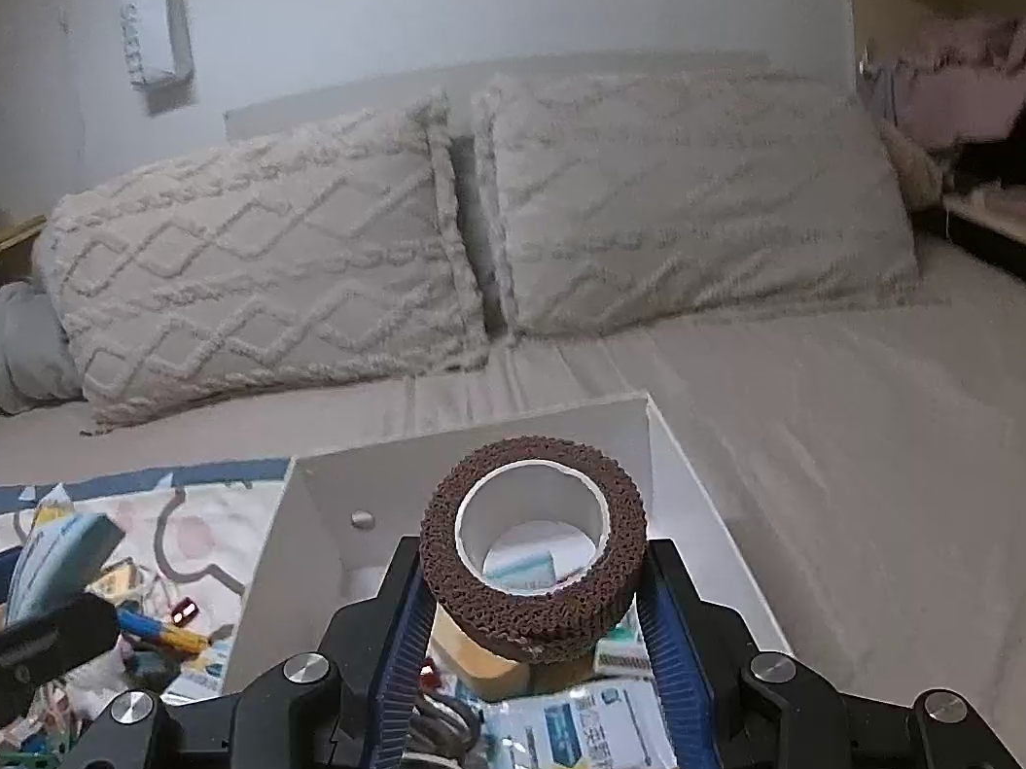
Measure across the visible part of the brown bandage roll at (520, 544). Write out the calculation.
Actual size ≈ 4.1 cm
Opposite edges: (423, 519), (638, 575)
Apparent size = sqrt((638 - 423)^2 + (575 - 519)^2) = 222 px
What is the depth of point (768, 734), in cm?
6.6
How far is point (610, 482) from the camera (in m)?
0.113
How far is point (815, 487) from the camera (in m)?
0.487
